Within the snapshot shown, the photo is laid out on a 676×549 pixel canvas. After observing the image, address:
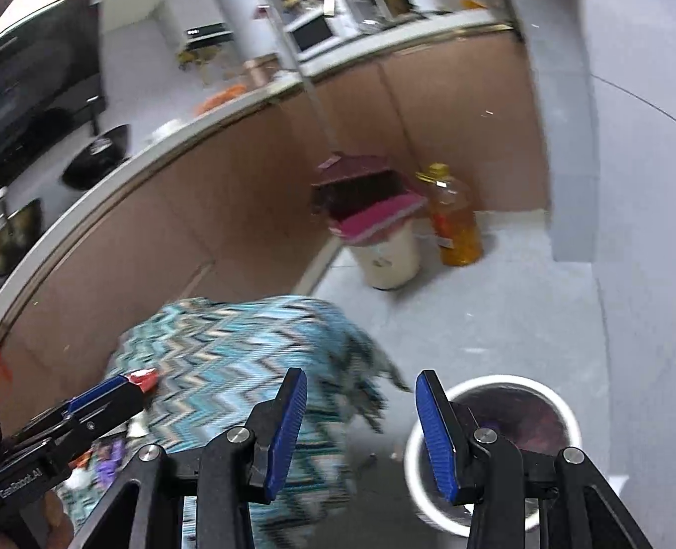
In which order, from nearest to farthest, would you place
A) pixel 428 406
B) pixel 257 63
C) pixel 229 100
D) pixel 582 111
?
pixel 428 406
pixel 582 111
pixel 229 100
pixel 257 63

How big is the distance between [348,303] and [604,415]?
892mm

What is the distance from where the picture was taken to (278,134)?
1097mm

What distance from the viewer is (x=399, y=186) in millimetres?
926

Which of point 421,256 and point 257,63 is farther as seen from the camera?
point 257,63

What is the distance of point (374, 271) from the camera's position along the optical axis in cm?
101.9

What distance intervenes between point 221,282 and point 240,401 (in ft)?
2.173

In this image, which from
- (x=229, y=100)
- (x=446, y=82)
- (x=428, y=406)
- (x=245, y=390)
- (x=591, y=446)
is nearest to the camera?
(x=428, y=406)

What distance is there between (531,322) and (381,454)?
53.2 centimetres

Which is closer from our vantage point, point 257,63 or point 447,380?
point 447,380

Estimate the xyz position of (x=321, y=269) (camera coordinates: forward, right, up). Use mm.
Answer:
(1309, -69, 23)

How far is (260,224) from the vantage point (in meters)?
1.040

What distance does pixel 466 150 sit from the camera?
0.908 meters

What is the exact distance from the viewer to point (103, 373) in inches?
22.51

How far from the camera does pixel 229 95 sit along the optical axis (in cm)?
98.8

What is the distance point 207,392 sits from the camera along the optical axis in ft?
1.110

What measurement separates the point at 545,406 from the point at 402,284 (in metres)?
0.729

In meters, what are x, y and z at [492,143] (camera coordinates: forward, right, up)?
(0.848, 0.492, 0.440)

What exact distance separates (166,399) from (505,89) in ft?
3.622

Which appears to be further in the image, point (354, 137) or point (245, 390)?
point (354, 137)

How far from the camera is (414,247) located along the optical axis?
101.6 centimetres

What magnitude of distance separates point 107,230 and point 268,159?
63.8cm

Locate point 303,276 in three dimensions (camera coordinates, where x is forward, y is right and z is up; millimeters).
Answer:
(1219, -137, -9)
